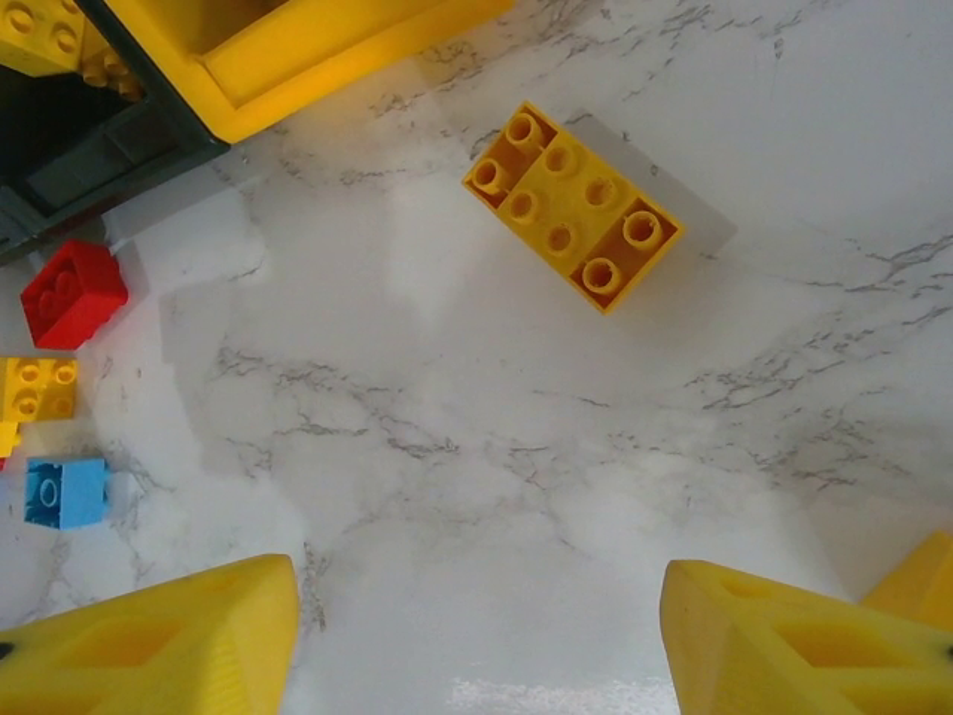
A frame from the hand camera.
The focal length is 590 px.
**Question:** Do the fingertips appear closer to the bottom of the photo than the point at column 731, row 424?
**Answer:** Yes.

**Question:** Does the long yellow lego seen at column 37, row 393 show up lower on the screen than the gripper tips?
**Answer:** No.

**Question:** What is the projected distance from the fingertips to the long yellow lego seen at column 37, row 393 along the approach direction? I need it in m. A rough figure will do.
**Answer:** Around 0.18 meters forward.

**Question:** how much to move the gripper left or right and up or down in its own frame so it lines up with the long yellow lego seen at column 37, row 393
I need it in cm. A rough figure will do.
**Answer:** Move the gripper 22 centimeters to the left and 6 centimeters down.

